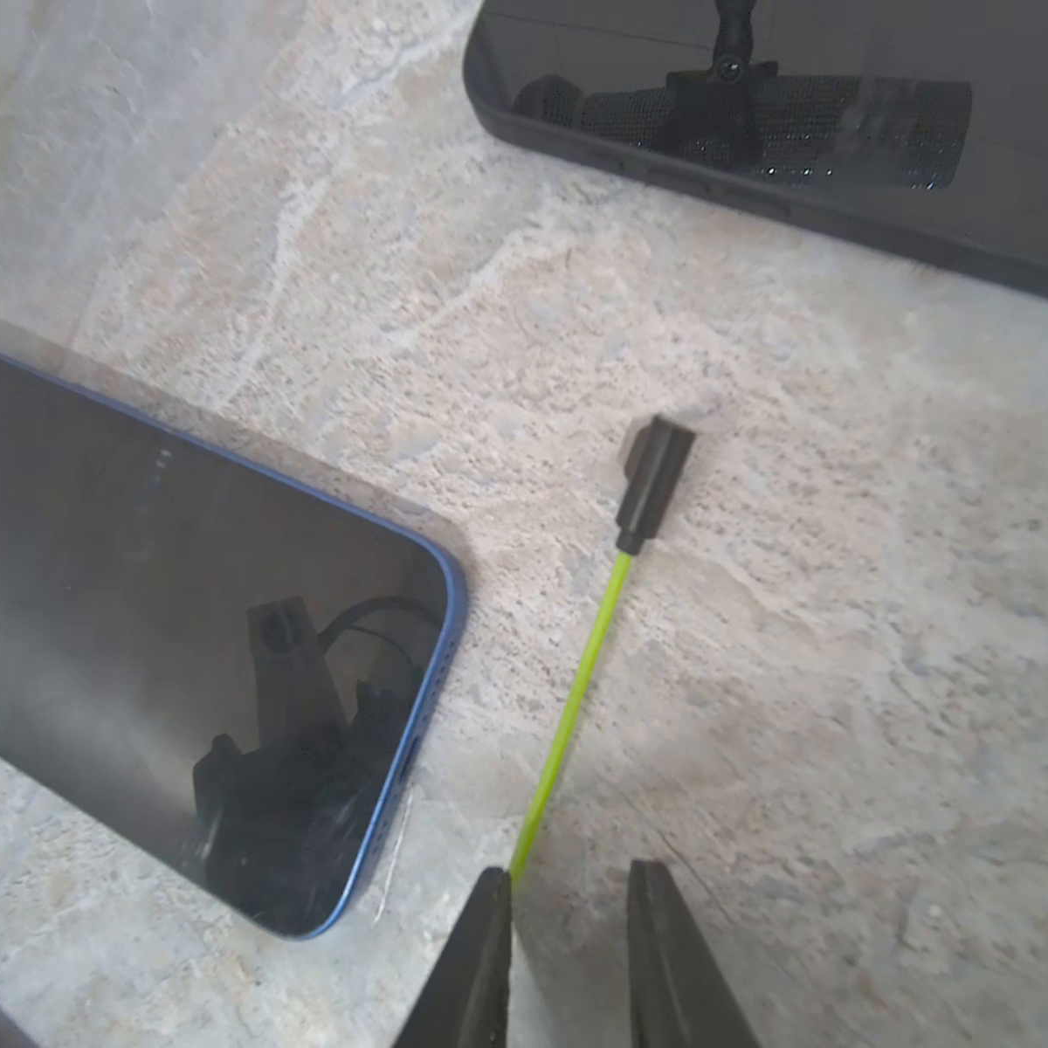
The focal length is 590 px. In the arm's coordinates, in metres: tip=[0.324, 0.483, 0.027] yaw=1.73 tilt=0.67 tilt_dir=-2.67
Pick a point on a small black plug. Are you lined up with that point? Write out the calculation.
Small black plug: pixel (661, 449)
Where the gripper would land if it went straight down: (581, 877)
Error right in the image: about 0.016 m
Error up in the image: about 0.068 m
Image right, in the arm's axes = (cos(yaw), sin(yaw)) = (cos(1.73), sin(1.73)) = (-0.159, 0.987)
Image up, in the arm's axes = (-sin(yaw), cos(yaw)) = (-0.987, -0.159)
Move = error right * image right + error up * image up = 0.016 * (-0.159, 0.987) + 0.068 * (-0.987, -0.159) = (-0.070, 0.005) m
Goal = tip + move = (0.324, 0.483) + (-0.070, 0.005) = (0.254, 0.488) m
Length of the move = sqrt((-0.070)^2 + 0.005^2) = 0.070 m
Lined up (within 0.02 m)? 0.070 >= 0.02, so no
